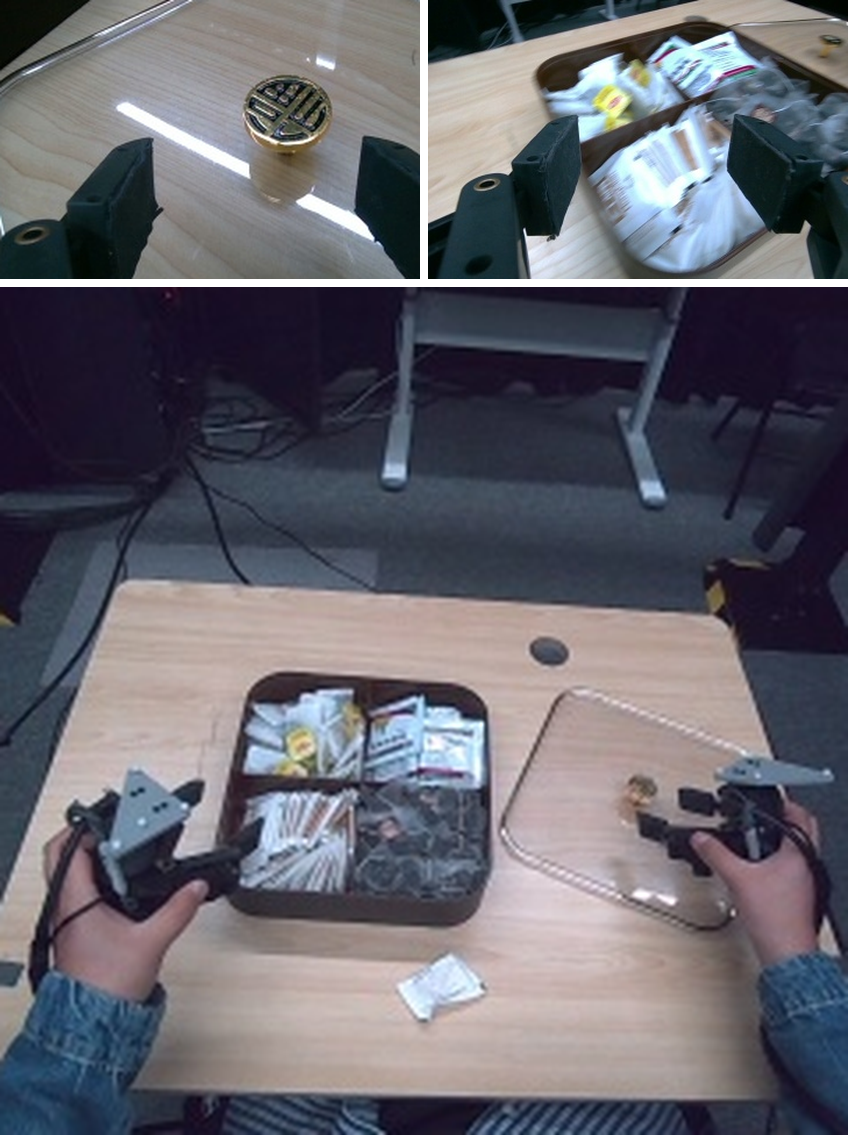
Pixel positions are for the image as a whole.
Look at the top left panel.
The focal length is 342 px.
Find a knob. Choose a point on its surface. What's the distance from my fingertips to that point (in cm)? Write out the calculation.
Where the fingertips would meet: pixel (253, 154), depth ≈ 11.2 cm
Knob: pixel (287, 111), depth ≈ 12.5 cm
Ahead = object depth - fingertip depth = 12.5 - 11.2 = 1.3 cm
Right of the fingertips ≈ 1.4 cm
Down from the fingertips ≈ -1.5 cm
Total distance = sqrt(ahead^2 + right^2 + down^2) = sqrt(1.3^2 + 1.4^2 + (-1.5)^2) = 2.4 cm
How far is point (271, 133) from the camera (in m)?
0.122
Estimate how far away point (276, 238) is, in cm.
13.0
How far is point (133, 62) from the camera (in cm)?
19.2
